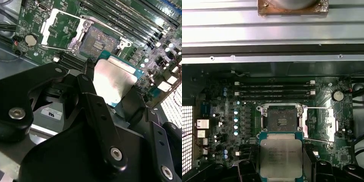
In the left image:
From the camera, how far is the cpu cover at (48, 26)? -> The cpu cover at (48, 26) sits about 22.2 cm away.
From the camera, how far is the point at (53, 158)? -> The point at (53, 158) sits about 5.7 cm away.
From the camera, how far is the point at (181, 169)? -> The point at (181, 169) sits about 8.6 cm away.
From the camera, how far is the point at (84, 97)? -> The point at (84, 97) sits about 8.9 cm away.
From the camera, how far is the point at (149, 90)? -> The point at (149, 90) sits about 32.7 cm away.
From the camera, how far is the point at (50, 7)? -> The point at (50, 7) sits about 24.8 cm away.
